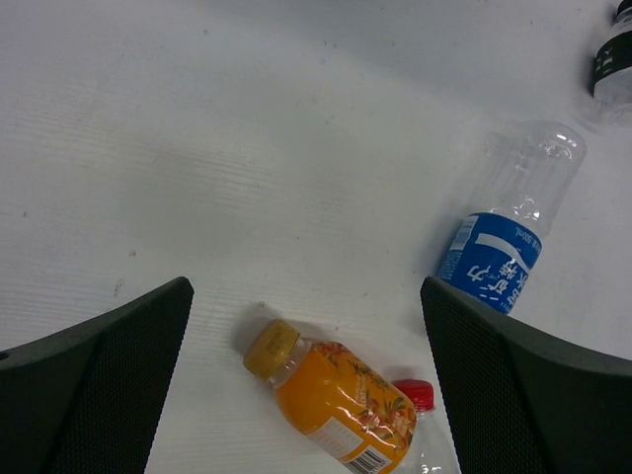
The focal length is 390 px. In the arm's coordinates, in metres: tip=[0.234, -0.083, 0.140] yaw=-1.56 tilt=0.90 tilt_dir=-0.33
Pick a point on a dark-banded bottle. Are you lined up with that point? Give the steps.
Dark-banded bottle: pixel (612, 59)
Spot straight below the gripper: (235, 273)
Offset right in the image ≈ 0.360 m
Offset up in the image ≈ 0.200 m
Image right, in the arm's axes = (cos(yaw), sin(yaw)) = (cos(-1.56), sin(-1.56)) = (0.011, -1.000)
Image up, in the arm's axes = (-sin(yaw), cos(yaw)) = (1.000, 0.011)
Move = offset right × image right + offset up × image up = 0.360 × (0.011, -1.000) + 0.200 × (1.000, 0.011) = (0.204, -0.358) m
Goal = tip + move = (0.234, -0.083) + (0.204, -0.358) = (0.438, -0.441) m
Length of the move = √(0.204² + (-0.358)²) = 0.412 m
Lined up (within 0.02 m)? 0.412 ≥ 0.02, so no
